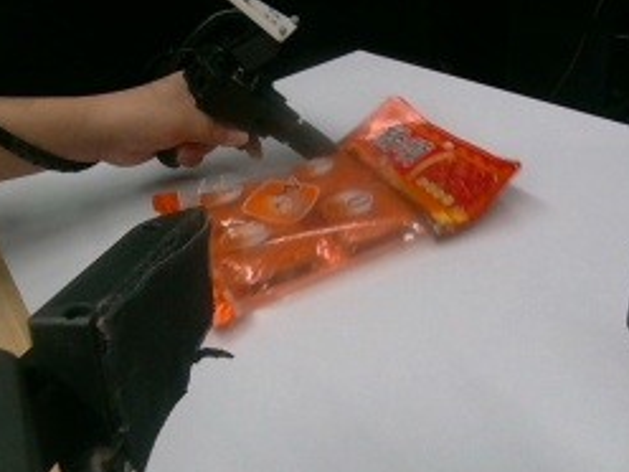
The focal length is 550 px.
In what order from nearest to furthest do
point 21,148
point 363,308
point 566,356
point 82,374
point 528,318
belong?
point 82,374 → point 566,356 → point 528,318 → point 363,308 → point 21,148

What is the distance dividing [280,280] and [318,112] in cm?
28.1

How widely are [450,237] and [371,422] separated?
0.162 metres

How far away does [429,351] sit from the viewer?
312 millimetres

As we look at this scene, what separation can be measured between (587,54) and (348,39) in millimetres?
688

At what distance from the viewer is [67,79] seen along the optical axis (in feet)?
3.826

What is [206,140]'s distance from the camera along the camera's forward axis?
1.540 ft

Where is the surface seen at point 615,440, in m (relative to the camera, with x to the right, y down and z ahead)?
(0.141, 0.096, 0.249)

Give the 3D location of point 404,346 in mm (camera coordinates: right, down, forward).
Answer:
(53, 64, 318)

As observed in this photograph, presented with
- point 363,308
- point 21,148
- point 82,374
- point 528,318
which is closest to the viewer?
point 82,374

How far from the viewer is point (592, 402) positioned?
267mm

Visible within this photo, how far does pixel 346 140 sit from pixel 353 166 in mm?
42

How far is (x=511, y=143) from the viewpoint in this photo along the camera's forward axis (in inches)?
19.43

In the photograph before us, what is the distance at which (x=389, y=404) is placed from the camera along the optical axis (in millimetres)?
288

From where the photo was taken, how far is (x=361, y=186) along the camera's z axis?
0.447m

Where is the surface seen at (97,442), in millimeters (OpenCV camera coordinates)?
(-27, 26, 72)

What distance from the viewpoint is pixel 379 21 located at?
1632 millimetres

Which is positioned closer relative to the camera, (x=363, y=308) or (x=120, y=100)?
(x=363, y=308)

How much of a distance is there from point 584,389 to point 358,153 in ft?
0.903

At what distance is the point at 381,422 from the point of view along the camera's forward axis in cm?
28.1

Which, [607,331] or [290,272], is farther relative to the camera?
[290,272]

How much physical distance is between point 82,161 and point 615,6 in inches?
58.69

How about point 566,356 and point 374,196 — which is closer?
point 566,356
